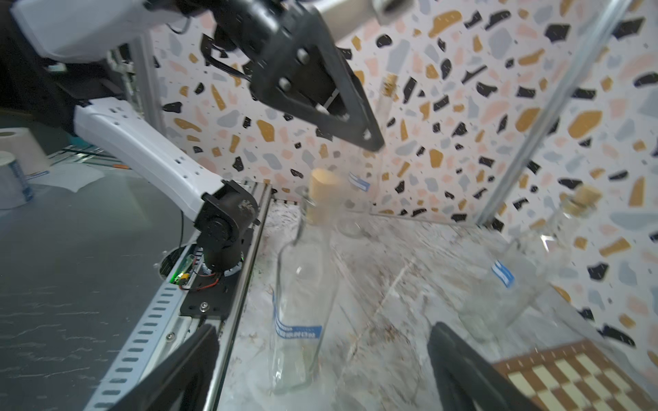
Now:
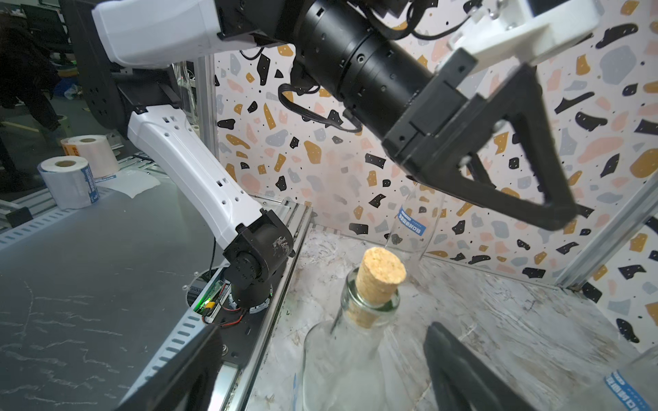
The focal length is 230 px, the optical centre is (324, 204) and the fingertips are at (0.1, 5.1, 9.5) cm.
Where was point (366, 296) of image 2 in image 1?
[316, 198]
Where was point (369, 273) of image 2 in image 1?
[317, 181]
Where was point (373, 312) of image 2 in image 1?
[322, 207]
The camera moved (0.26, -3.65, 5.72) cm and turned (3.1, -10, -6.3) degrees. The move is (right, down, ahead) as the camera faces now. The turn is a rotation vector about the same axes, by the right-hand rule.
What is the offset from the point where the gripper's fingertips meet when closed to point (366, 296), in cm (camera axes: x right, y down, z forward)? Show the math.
In image 1: (316, 198)
Lens distortion: small, but non-square pixels can throw off triangulation
Estimated depth: about 11.5 cm
Right of the camera: about 2.1 cm
Down from the camera: about 4.3 cm
Offset = (right, down, depth) - fingertips = (2.1, 4.3, 11.5) - (0.1, 5.1, 9.5) = (2.0, -0.8, 2.0) cm
Is that point where the fingertips would close? no
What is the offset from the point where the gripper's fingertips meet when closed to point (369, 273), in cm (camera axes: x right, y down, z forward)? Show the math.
In image 1: (317, 181)
Lens distortion: small, but non-square pixels can throw off triangulation
Estimated depth: about 10.9 cm
Right of the camera: about 2.2 cm
Down from the camera: about 3.1 cm
Offset = (right, down, depth) - fingertips = (2.2, 3.1, 10.9) - (0.1, 5.1, 9.5) = (2.1, -2.0, 1.4) cm
Is that point where the fingertips would close? no
